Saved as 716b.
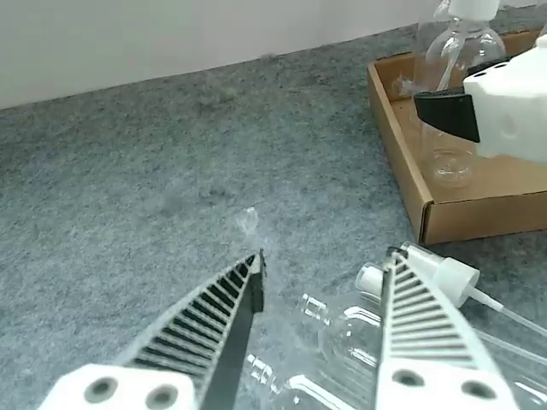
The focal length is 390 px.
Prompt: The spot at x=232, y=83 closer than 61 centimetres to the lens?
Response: Yes.

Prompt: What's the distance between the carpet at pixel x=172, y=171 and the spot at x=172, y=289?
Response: 11.6 centimetres.

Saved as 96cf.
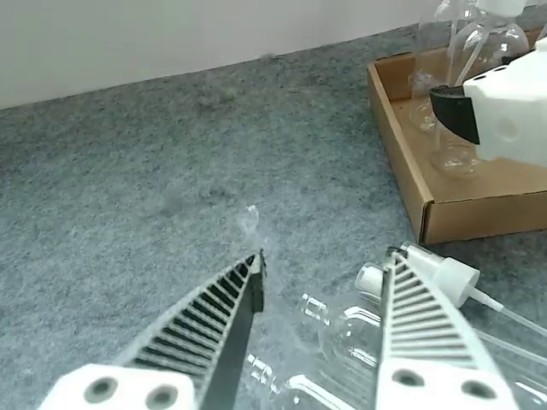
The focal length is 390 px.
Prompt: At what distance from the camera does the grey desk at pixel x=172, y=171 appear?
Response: 33.3 centimetres.

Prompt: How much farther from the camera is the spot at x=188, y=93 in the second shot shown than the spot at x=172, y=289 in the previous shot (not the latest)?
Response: 15.3 centimetres.

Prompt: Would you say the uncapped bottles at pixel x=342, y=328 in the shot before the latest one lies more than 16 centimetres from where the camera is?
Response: Yes.

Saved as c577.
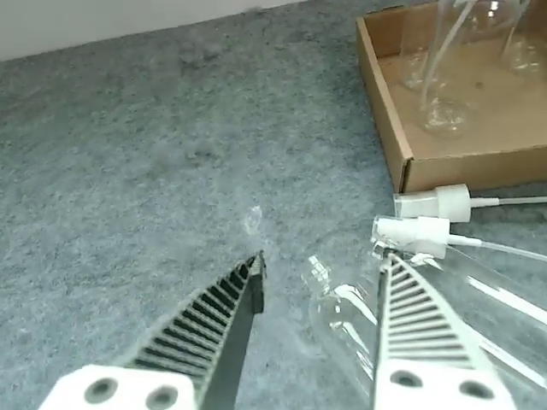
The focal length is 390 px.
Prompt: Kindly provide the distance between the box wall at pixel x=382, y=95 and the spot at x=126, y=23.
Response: 30.6 centimetres.

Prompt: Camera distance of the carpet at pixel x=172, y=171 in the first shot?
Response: 33.3 centimetres.

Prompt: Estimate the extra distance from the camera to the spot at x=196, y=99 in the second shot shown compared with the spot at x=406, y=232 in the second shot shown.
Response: 15.0 centimetres.

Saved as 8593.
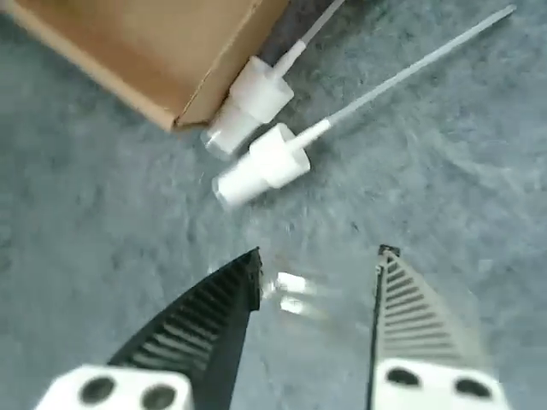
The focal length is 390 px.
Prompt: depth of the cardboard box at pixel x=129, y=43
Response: 17.5 centimetres.

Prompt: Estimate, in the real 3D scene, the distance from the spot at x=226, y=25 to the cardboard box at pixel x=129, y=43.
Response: 4.6 centimetres.

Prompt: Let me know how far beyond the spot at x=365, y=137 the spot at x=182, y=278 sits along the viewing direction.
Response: 3.5 centimetres.

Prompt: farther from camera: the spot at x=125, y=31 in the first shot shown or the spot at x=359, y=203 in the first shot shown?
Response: The spot at x=125, y=31 in the first shot shown.

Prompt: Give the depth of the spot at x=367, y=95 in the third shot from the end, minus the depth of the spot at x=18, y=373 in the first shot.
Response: 10.9 centimetres.

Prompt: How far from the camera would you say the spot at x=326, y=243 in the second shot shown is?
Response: 25.5 centimetres.

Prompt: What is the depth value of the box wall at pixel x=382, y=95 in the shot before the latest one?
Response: 24.7 centimetres.

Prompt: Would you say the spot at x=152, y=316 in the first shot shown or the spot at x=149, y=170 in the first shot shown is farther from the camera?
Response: The spot at x=149, y=170 in the first shot shown.

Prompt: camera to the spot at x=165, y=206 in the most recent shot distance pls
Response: 19.5 centimetres.

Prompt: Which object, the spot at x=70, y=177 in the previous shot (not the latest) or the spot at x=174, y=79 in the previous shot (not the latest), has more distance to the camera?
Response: The spot at x=174, y=79 in the previous shot (not the latest).

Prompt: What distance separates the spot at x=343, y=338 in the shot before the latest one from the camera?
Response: 20.9 centimetres.

